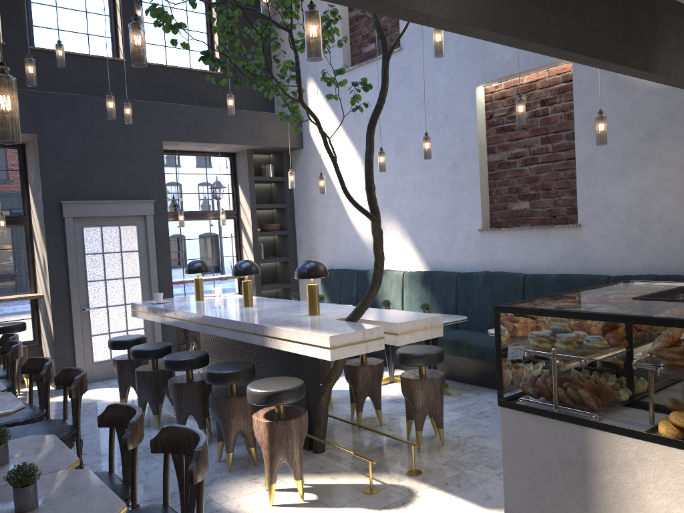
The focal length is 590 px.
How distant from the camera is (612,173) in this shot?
540 centimetres

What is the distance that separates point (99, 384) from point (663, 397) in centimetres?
657

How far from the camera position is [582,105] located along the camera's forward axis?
558cm

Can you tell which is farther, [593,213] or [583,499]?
[593,213]

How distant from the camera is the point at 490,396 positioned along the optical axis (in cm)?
573

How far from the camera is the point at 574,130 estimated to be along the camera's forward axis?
5657mm

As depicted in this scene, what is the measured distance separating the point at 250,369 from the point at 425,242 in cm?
363

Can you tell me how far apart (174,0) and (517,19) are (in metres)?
7.55

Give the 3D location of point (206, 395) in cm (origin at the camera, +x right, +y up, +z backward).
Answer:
(-110, -109, -482)

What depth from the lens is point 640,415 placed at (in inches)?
84.3

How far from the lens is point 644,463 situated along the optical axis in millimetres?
2147

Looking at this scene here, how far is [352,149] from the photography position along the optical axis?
8.26 meters

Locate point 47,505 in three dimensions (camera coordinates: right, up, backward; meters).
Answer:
(-1.05, -0.87, -2.10)

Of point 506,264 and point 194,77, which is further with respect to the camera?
point 194,77

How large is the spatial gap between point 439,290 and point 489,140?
5.88ft

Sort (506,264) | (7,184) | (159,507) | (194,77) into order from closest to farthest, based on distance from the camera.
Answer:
(159,507) → (506,264) → (7,184) → (194,77)

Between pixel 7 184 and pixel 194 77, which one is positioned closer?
pixel 7 184

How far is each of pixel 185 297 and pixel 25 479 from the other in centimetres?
446

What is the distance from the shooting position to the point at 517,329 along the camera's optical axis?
2532 mm

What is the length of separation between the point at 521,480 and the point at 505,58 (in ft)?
15.9

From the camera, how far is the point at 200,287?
6.02 meters

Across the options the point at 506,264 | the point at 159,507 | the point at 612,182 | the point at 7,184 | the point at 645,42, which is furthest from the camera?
the point at 7,184

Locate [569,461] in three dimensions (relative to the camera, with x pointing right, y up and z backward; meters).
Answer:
(0.92, -0.80, -2.38)
